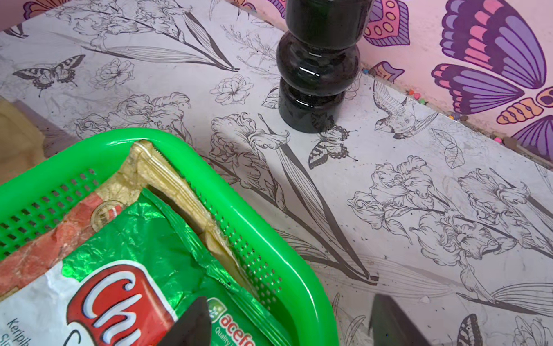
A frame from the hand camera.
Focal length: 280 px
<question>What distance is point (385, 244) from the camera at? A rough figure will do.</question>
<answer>roughly 31 cm</answer>
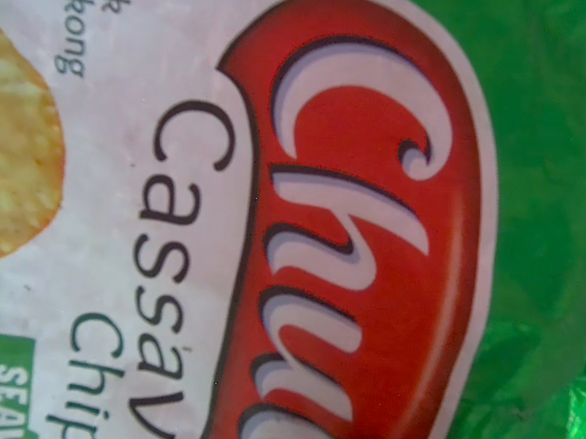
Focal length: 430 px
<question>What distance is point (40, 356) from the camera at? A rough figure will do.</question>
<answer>roughly 11 cm</answer>
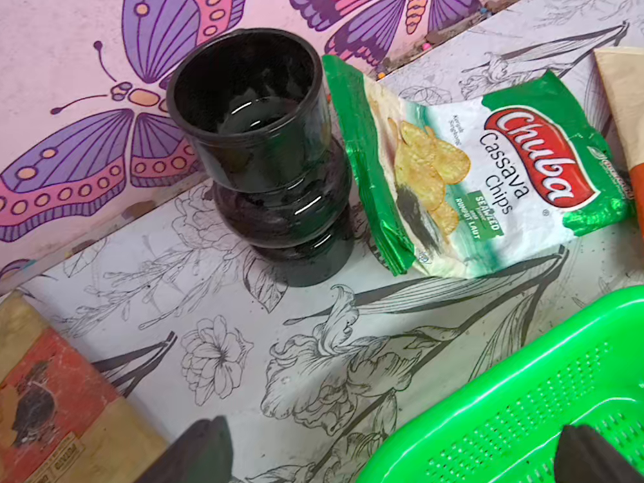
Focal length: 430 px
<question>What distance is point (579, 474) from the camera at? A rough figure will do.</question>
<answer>roughly 8 cm</answer>
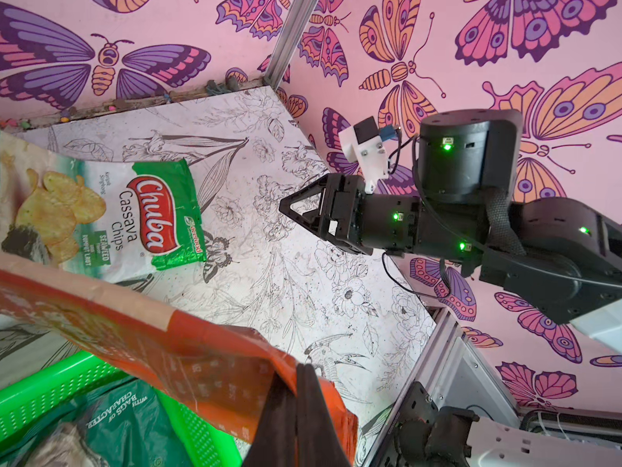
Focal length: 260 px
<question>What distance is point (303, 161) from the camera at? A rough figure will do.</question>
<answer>roughly 62 cm</answer>
